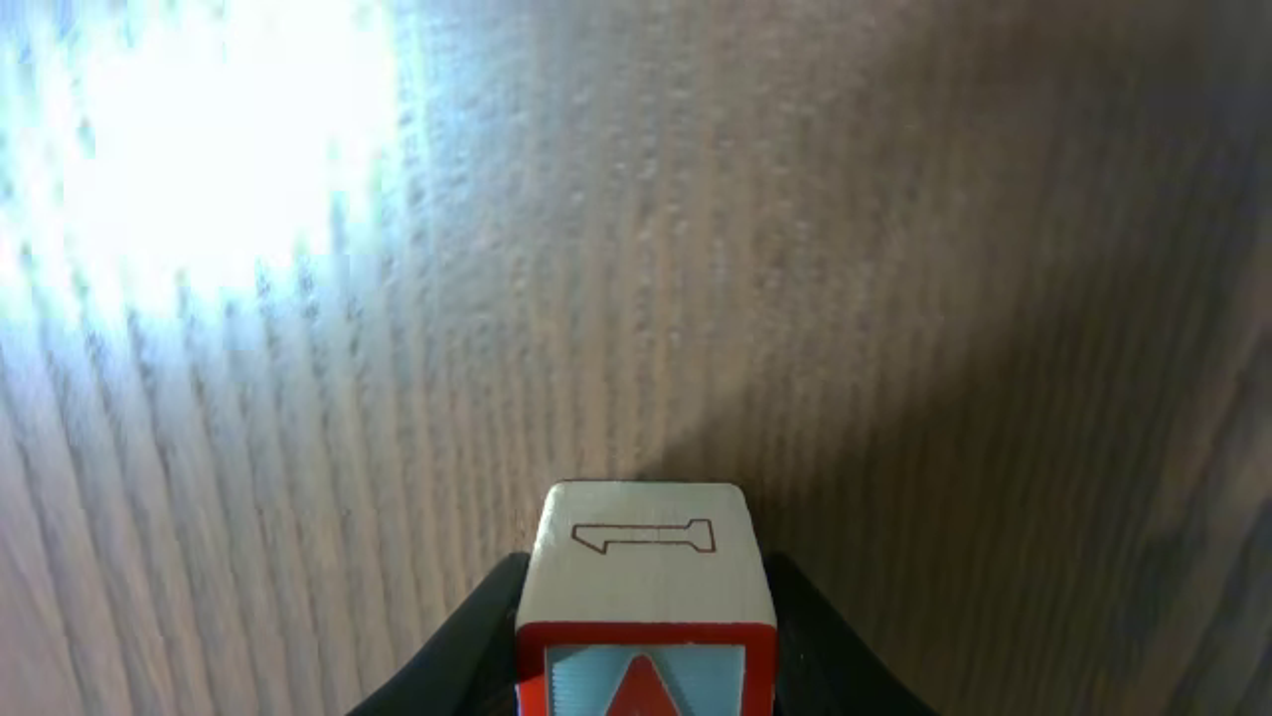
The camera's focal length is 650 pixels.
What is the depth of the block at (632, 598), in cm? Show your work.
Actual size: about 2.9 cm
Opposite edges: (521, 598), (770, 598)
Apparent size = 770 - 521 = 249 px
Distance = focal length * actual size / apparent size = 650 * 2.9 / 249 = 7.6 cm
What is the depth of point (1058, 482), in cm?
10.2
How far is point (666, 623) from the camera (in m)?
0.072
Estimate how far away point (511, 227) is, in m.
0.088
